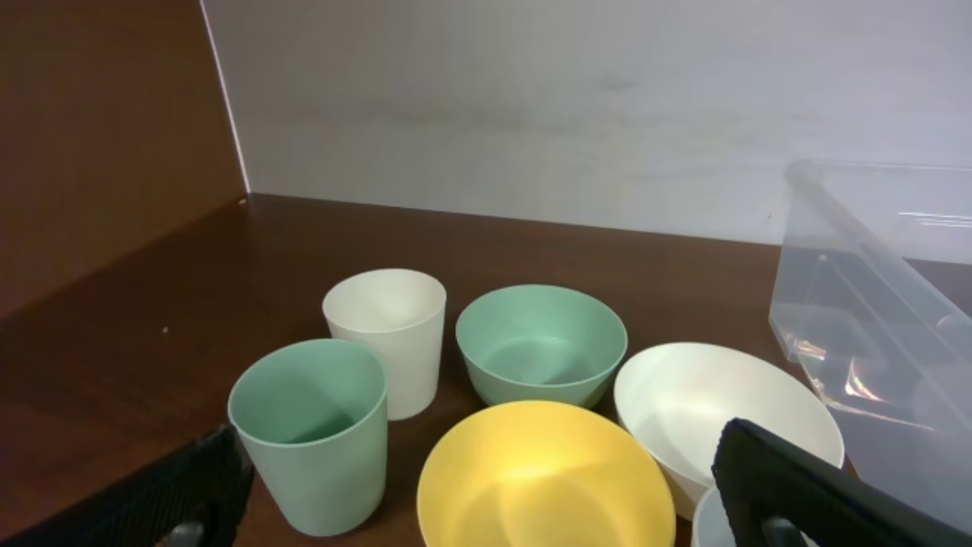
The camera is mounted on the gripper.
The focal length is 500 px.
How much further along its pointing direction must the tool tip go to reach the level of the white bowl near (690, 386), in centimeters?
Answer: Roughly 20 centimeters.
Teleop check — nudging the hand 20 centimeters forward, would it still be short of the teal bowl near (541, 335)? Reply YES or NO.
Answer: YES.
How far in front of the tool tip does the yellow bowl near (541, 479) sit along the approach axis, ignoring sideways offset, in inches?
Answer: 5 inches more.
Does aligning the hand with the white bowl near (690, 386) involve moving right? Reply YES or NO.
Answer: YES.
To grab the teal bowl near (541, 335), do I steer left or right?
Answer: Right, that's it.
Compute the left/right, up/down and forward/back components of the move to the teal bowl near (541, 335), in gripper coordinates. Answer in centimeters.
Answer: The TCP reaches the teal bowl near (541, 335) after a tool-frame translation of 4 centimeters right, 15 centimeters down and 27 centimeters forward.
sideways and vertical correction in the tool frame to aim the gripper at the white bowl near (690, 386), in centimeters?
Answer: To center the white bowl near (690, 386) on the tool axis, the gripper moves 14 centimeters right and 15 centimeters down.
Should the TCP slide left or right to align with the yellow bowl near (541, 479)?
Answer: Right, no doubt.
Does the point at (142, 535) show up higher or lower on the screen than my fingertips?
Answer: In the picture, the point at (142, 535) appears lower than the fingertips.
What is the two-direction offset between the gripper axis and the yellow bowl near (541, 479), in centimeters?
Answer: The gripper should go 3 centimeters right and 16 centimeters down.
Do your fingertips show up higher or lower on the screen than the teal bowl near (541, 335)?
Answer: In the 2D image, the fingertips appear lower than the teal bowl near (541, 335).
